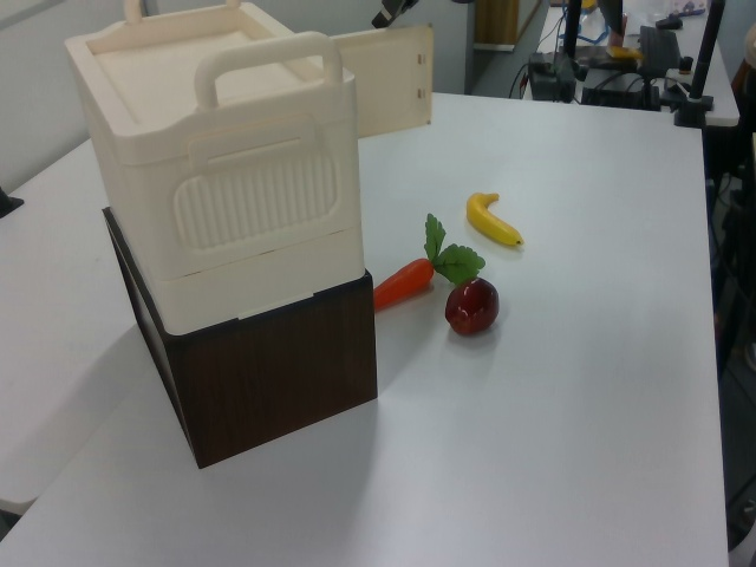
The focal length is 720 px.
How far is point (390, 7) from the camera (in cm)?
101.8
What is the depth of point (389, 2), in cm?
101.5
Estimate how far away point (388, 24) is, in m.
1.06
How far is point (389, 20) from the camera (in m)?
1.05
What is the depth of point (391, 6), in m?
1.02
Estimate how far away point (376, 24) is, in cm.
106.6
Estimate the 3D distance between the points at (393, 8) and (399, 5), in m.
0.02
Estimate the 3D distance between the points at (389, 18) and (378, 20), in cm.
1.8
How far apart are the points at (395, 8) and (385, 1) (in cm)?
1.9
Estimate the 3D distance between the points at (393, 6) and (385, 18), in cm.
3.3
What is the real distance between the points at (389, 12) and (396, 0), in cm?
5.1
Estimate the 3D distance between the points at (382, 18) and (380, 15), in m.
0.004
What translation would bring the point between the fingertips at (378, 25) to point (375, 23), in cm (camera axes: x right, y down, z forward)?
-0.5, -0.1, -0.7
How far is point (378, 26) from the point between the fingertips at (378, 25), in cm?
1.3
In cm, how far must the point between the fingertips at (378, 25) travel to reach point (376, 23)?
1.4
